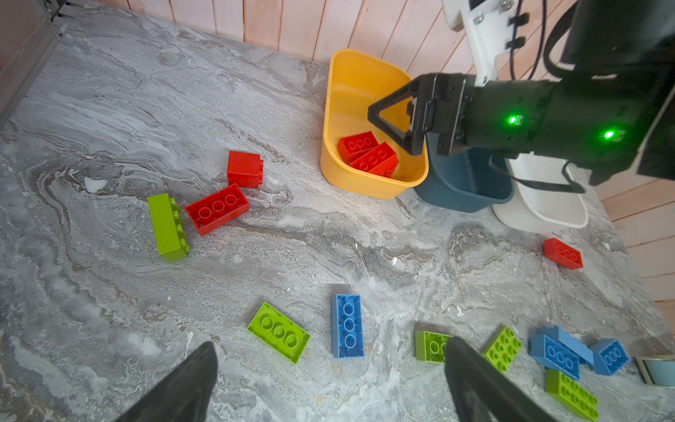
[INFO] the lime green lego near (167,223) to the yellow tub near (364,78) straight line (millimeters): 389
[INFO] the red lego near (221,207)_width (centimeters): 3.7
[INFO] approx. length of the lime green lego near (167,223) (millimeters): 69
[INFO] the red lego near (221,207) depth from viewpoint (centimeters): 28.9
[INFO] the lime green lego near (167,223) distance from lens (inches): 9.8
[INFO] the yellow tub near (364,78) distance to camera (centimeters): 43.9
